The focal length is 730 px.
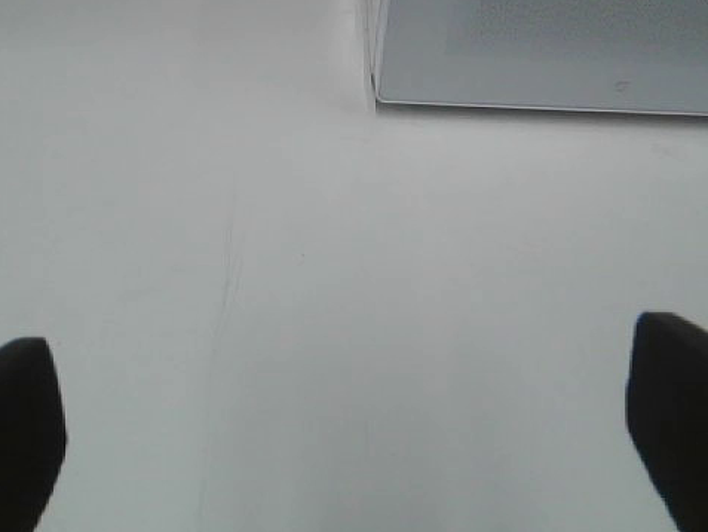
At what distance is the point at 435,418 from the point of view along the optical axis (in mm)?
385

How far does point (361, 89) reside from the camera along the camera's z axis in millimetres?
541

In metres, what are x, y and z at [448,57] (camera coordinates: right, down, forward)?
(0.064, -0.139, 0.480)

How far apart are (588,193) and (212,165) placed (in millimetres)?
250

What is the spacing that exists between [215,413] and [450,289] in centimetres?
15.1

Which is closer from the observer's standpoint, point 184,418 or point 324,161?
point 184,418

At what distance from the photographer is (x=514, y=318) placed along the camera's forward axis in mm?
425

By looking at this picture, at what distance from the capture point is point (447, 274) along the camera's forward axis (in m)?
0.441

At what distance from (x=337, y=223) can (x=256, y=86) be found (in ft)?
0.477

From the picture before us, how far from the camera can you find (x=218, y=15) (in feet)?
1.931

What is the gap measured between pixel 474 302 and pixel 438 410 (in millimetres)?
73

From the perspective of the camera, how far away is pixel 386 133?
1.685 ft

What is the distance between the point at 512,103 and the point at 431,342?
19.9 centimetres

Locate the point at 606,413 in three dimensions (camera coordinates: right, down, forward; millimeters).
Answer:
(131, 76, 392)

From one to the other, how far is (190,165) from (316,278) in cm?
12.5

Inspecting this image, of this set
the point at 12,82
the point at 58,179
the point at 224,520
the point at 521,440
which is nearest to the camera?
the point at 224,520

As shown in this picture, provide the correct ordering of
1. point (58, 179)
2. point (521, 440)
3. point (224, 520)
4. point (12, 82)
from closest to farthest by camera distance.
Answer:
point (224, 520), point (521, 440), point (58, 179), point (12, 82)

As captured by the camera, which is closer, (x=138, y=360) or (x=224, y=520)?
(x=224, y=520)

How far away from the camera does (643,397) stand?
120 mm

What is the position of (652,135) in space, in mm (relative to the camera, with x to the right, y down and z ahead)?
(213, -93, 522)

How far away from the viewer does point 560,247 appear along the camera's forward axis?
455 mm

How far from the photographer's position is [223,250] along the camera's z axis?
0.442 m

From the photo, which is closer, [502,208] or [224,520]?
[224,520]
